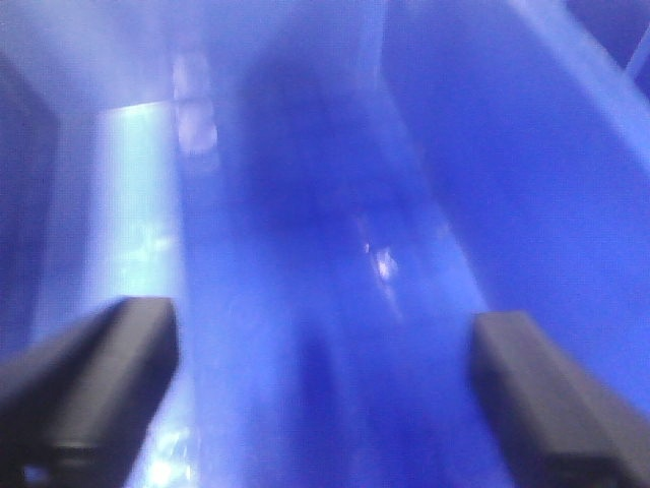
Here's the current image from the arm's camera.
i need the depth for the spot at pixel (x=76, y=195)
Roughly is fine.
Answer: 0.37 metres
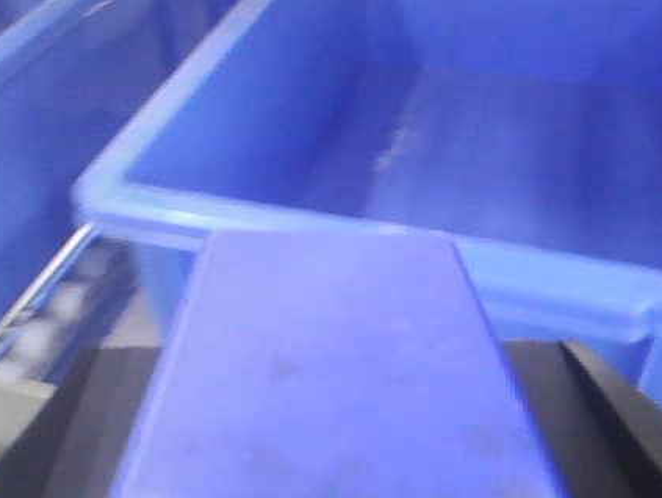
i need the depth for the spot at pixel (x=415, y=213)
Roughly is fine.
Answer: 0.58 metres
